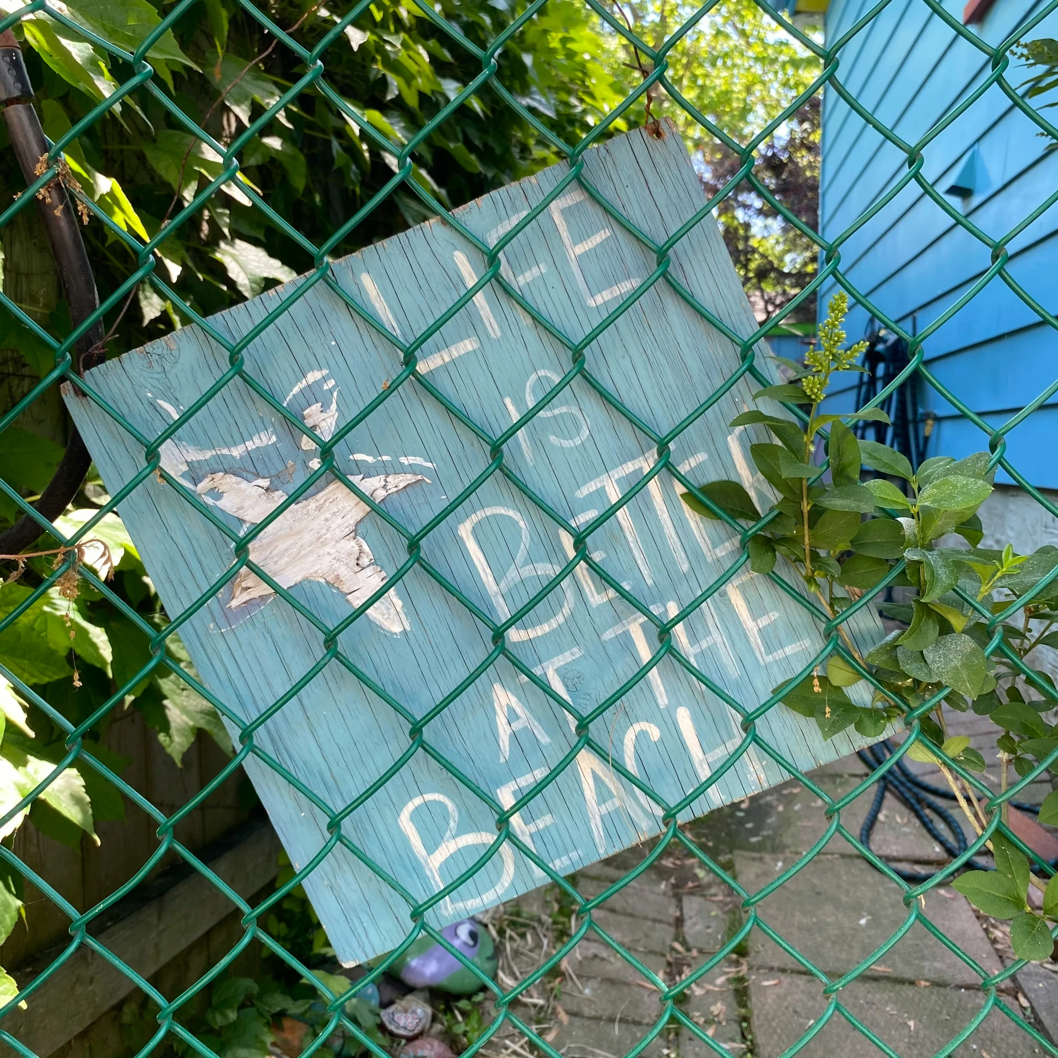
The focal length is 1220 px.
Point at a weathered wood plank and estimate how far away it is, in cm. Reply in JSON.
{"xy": [474, 545], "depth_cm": 63.0}
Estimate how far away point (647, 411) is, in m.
0.631
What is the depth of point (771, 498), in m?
0.634
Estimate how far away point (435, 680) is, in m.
0.630
